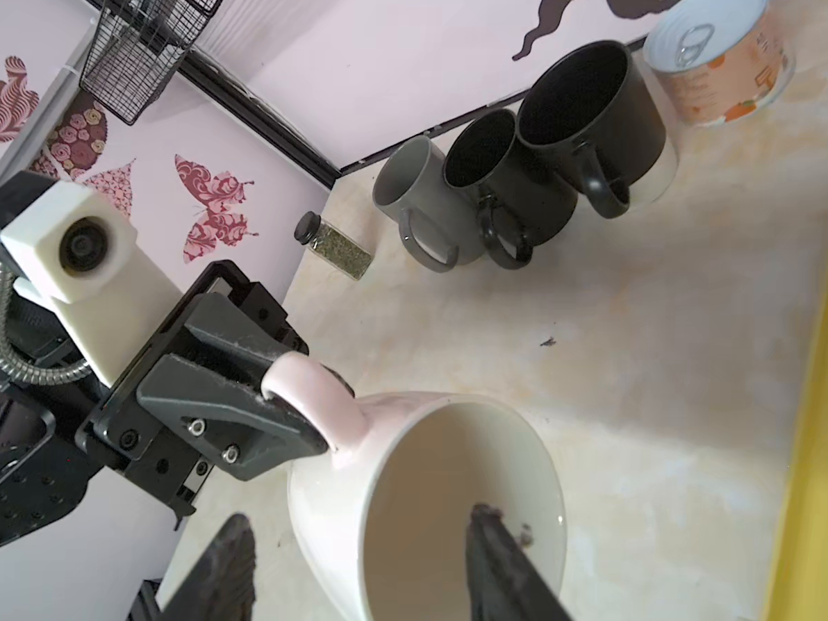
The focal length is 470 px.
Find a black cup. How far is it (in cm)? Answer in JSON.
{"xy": [517, 190], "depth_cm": 39.3}
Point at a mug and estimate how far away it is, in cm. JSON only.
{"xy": [609, 123], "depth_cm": 31.5}
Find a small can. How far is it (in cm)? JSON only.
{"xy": [716, 54], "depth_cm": 31.2}
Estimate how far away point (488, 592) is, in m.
0.08
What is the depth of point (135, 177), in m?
0.77
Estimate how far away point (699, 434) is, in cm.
27.2
